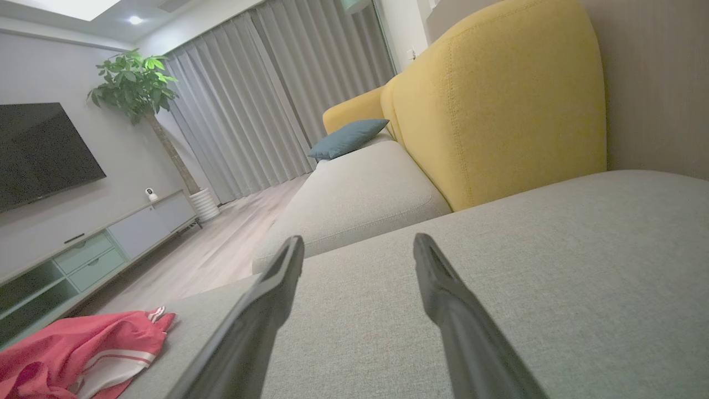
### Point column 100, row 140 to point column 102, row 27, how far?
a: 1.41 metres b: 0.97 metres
a: 1.41 metres

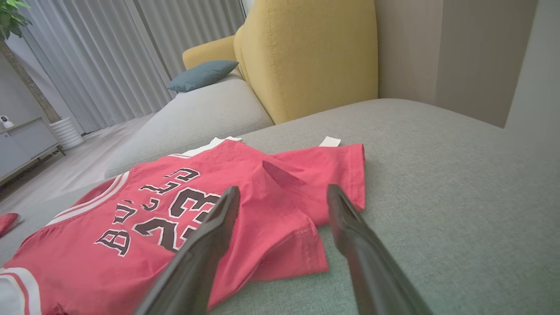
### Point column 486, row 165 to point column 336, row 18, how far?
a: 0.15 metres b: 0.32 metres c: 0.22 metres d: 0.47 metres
d: 0.47 metres

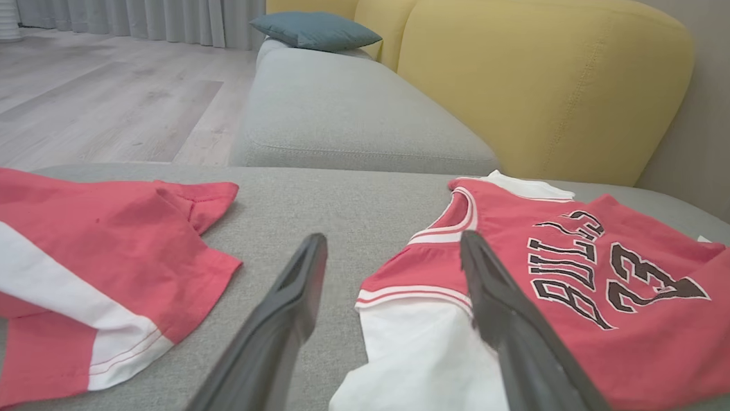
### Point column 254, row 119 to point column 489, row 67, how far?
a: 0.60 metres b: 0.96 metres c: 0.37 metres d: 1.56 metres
a: 0.60 metres

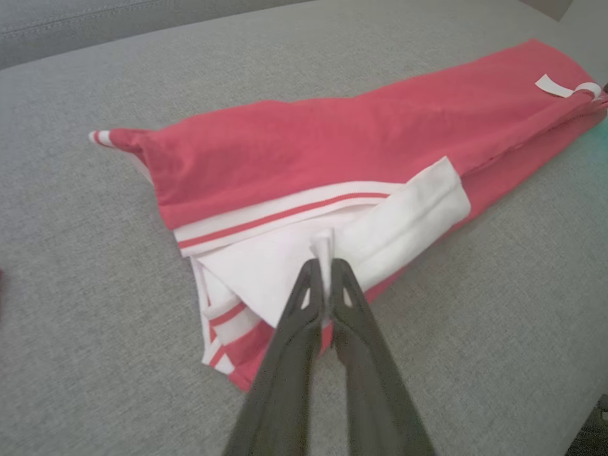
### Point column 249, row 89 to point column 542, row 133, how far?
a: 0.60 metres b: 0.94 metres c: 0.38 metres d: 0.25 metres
d: 0.25 metres

